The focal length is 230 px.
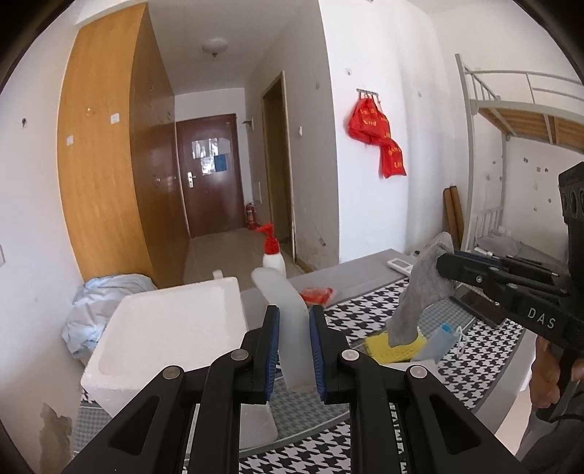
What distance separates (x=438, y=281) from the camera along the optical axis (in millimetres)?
149

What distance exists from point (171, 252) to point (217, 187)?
1964 mm

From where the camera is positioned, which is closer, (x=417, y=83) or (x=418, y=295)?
(x=418, y=295)

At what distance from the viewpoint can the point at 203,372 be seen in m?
0.073

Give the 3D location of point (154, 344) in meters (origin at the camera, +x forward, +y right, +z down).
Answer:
(0.181, -0.140, 0.091)

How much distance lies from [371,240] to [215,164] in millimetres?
2905

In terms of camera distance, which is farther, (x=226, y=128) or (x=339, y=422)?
(x=226, y=128)

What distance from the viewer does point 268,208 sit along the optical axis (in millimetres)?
3052

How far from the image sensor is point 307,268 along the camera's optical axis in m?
2.164

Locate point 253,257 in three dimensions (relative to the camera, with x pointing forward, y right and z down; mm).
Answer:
(2658, -486, 48)

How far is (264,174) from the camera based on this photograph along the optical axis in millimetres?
2901

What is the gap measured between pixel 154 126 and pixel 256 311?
2.028 m

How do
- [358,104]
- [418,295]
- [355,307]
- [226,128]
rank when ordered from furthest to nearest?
[226,128], [358,104], [355,307], [418,295]

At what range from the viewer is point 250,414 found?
0.168 metres

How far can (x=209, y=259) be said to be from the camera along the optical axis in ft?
8.939

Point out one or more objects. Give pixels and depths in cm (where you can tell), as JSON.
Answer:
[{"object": "yellow cloth", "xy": [395, 351]}, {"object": "red-pump bottle", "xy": [273, 252], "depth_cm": 39.9}, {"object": "red packet", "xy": [318, 294], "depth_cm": 49.1}, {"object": "white foam box", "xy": [164, 328], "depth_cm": 20.5}, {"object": "blue face mask", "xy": [438, 343], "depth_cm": 25.5}, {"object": "houndstooth cloth", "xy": [365, 314], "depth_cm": 44.6}]

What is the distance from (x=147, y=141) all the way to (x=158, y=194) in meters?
0.499

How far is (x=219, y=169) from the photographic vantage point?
3.429 metres
